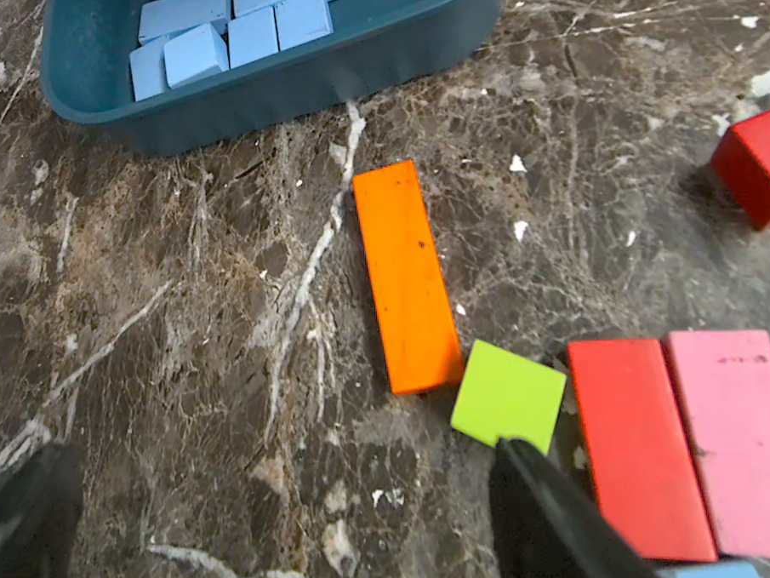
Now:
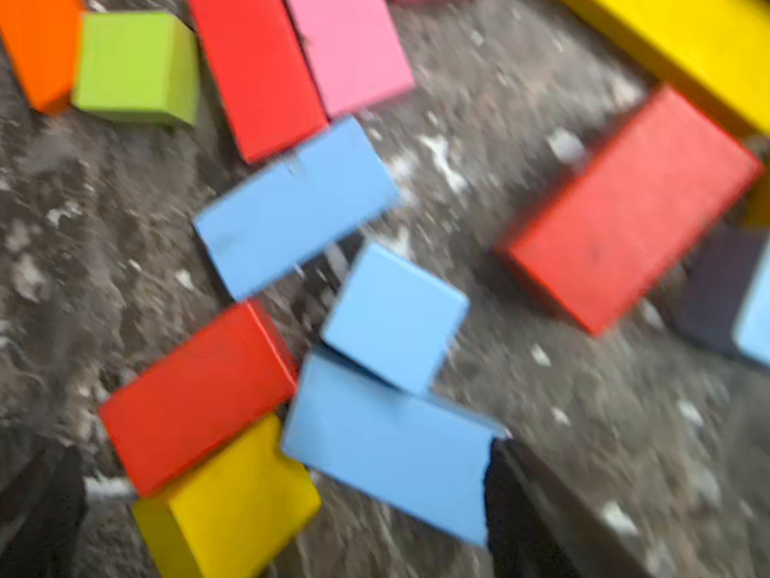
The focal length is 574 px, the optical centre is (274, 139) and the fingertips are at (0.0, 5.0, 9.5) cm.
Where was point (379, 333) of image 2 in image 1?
out of view
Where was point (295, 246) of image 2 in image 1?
out of view
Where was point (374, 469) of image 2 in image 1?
out of view
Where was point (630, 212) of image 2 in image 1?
out of view
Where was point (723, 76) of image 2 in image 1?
out of view
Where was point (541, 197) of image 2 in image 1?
out of view
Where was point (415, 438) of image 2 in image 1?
out of view
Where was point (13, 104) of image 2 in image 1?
[360, 365]
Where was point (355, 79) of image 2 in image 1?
[759, 523]
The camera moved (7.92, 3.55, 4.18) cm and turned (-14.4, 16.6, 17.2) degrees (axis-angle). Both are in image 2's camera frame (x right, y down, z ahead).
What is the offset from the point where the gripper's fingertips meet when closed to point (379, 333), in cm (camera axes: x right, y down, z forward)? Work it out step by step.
Match in image 1: out of view, so can't triangulate
Estimated depth ~ 15.6 cm
Right of the camera ~ 2.9 cm
Down from the camera ~ 4.9 cm
Offset = (right, down, depth) - fingertips = (2.9, 4.9, 15.6) - (0.0, 5.0, 9.5) = (2.9, -0.1, 6.1) cm
Is that point where the fingertips would close? no
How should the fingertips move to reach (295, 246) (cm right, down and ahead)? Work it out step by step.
Match in image 1: out of view, so can't triangulate
Estimated depth ~ 17.7 cm
Right of the camera ~ 0.7 cm
Down from the camera ~ 3.1 cm
Offset = (right, down, depth) - fingertips = (0.7, 3.1, 17.7) - (0.0, 5.0, 9.5) = (0.7, -1.9, 8.2) cm
Is that point where the fingertips would close? no
